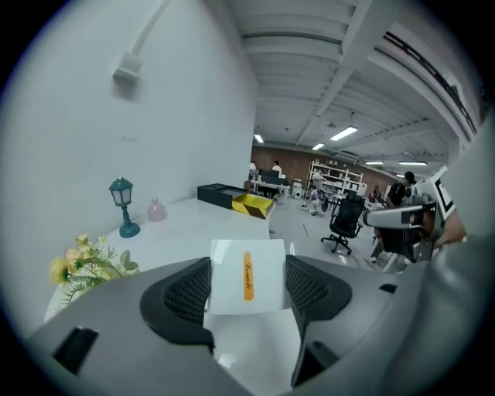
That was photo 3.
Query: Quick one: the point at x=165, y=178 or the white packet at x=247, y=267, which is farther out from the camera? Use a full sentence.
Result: Of the white packet at x=247, y=267 and the point at x=165, y=178, the one with the larger depth is the point at x=165, y=178.
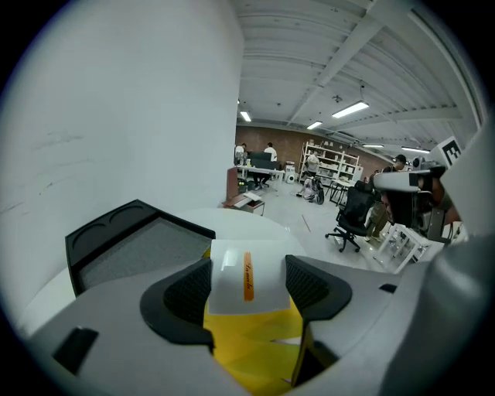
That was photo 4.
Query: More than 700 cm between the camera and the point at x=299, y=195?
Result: No.
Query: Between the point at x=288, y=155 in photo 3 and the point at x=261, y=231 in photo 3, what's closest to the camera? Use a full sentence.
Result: The nearer to the camera, of the point at x=288, y=155 in photo 3 and the point at x=261, y=231 in photo 3, is the point at x=261, y=231 in photo 3.
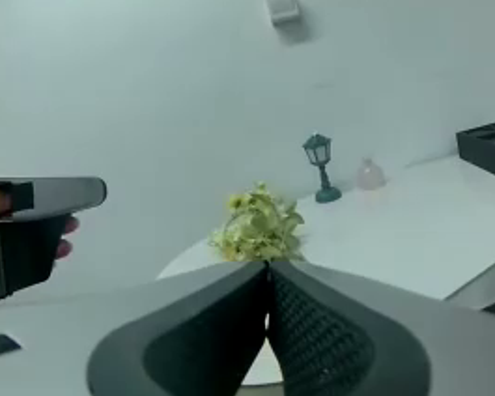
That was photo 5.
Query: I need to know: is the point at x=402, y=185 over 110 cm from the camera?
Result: No.
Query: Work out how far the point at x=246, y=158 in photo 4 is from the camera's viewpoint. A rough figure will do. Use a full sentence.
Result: From where the picture was taken, the point at x=246, y=158 in photo 4 is about 355 cm away.
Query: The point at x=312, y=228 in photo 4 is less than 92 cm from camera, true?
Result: No.
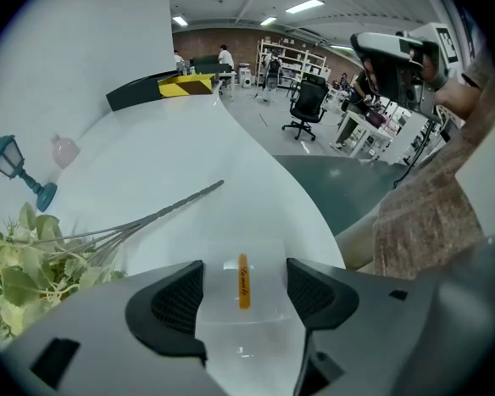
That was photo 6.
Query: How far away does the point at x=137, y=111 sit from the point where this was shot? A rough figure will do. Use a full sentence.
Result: The estimated depth of the point at x=137, y=111 from the camera is 28 cm.
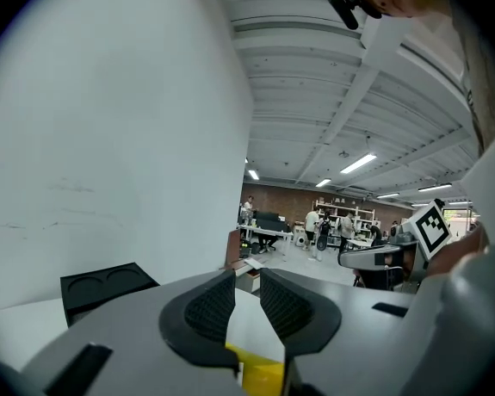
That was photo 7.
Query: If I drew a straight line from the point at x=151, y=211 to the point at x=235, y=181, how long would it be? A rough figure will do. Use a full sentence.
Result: A straight line from the point at x=151, y=211 to the point at x=235, y=181 would be 103 cm long.
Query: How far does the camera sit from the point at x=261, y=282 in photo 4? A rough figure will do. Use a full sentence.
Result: The range from the camera to the point at x=261, y=282 in photo 4 is 9 cm.
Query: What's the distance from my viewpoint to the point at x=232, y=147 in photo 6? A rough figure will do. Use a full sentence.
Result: In camera coordinates, the point at x=232, y=147 in photo 6 has a depth of 20 cm.
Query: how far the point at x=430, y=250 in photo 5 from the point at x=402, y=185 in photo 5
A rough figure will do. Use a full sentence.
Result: The real-world distance between the point at x=430, y=250 in photo 5 and the point at x=402, y=185 in photo 5 is approximately 33 cm.
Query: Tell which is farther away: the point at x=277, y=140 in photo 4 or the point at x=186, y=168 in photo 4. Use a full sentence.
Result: Between the point at x=186, y=168 in photo 4 and the point at x=277, y=140 in photo 4, the one that lies farther from the camera is the point at x=277, y=140 in photo 4.
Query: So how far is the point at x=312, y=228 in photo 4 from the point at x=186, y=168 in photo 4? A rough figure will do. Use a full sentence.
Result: The actual distance between the point at x=312, y=228 in photo 4 and the point at x=186, y=168 in photo 4 is close to 232 cm.
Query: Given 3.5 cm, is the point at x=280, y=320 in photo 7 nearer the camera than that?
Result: No.
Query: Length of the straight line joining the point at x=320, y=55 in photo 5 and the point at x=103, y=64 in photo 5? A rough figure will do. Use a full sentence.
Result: Measured point to point, the point at x=320, y=55 in photo 5 and the point at x=103, y=64 in photo 5 are 74 cm apart.
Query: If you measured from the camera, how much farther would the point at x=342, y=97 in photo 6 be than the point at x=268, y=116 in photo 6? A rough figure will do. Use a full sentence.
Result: With the point at x=268, y=116 in photo 6 set to zero depth, the point at x=342, y=97 in photo 6 sits at 74 cm.
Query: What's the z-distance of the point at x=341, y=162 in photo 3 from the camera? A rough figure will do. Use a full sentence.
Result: The z-distance from the camera to the point at x=341, y=162 in photo 3 is 462 cm.
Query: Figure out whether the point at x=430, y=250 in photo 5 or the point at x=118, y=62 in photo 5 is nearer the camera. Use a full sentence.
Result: Checking the point at x=118, y=62 in photo 5 against the point at x=430, y=250 in photo 5, the one with less depth is the point at x=430, y=250 in photo 5.
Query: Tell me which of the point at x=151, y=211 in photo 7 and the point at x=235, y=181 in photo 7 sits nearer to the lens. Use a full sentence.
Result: Depth-wise, of the point at x=151, y=211 in photo 7 and the point at x=235, y=181 in photo 7, the nearer is the point at x=151, y=211 in photo 7.
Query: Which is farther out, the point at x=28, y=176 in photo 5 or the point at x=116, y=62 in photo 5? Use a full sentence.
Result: Between the point at x=28, y=176 in photo 5 and the point at x=116, y=62 in photo 5, the one lying at greater depth is the point at x=28, y=176 in photo 5.
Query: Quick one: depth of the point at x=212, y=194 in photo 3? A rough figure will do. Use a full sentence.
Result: Along the camera's viewing axis, the point at x=212, y=194 in photo 3 is 64 cm out.
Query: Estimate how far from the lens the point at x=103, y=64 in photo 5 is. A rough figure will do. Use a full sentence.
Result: The camera sees the point at x=103, y=64 in photo 5 at a depth of 86 cm.
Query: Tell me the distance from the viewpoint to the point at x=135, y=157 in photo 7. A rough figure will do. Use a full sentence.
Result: The depth of the point at x=135, y=157 in photo 7 is 34 cm.
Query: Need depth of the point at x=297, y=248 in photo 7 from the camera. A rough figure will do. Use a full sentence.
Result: The distance between the lens and the point at x=297, y=248 in photo 7 is 437 cm.
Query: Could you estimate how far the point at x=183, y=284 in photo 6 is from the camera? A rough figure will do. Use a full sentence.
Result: The distance between the lens and the point at x=183, y=284 in photo 6 is 6 cm.
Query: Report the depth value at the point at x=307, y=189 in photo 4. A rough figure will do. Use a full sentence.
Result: By my estimate, the point at x=307, y=189 in photo 4 is 372 cm from the camera.
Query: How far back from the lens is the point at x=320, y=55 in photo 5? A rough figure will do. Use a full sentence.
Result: The z-distance from the camera to the point at x=320, y=55 in photo 5 is 76 cm.
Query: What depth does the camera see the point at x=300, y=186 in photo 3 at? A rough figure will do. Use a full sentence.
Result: The camera is separated from the point at x=300, y=186 in photo 3 by 543 cm.
